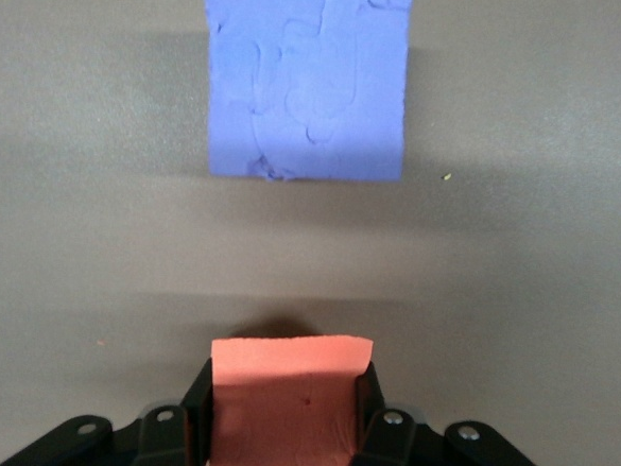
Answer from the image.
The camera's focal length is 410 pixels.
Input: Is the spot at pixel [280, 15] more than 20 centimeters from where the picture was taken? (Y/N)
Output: N.
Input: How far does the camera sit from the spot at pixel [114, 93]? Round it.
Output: 18 centimeters.
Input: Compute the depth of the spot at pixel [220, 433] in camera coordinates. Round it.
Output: 13 centimeters.
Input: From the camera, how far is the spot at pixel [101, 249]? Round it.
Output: 19 centimeters.
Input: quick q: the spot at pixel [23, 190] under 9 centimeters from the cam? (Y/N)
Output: N.
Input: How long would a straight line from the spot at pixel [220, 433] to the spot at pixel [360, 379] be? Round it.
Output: 5 centimeters.
